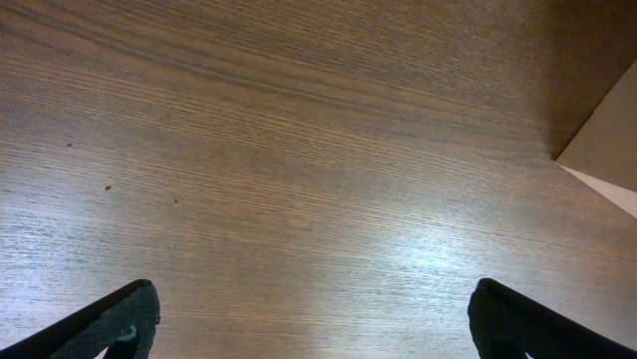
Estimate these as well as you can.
Query: Quick one: depth of the surface at (564, 282), in centimetres? No need to be exact. Leave out the unit.
Result: 31
Query: Less than 42 centimeters from the camera: is that where the surface at (422, 309) is? Answer yes or no.
Result: Yes
Query: What depth does the camera see the surface at (507, 71) at, in centimetres? No need to be exact. Leave out the unit.
Result: 22
Query: For this image, determine the depth of the surface at (85, 125). Give it in centimetres. No need to be exact. Leave out the unit.
Result: 19
Query: Please report the distance between the lens and the surface at (353, 176). Give it in centimetres. No need to be exact. Leave out the unit.
Result: 23
Query: What distance is the surface at (330, 236) from the camera at, in centimetres? No need to be exact. Leave out the unit.
Result: 24
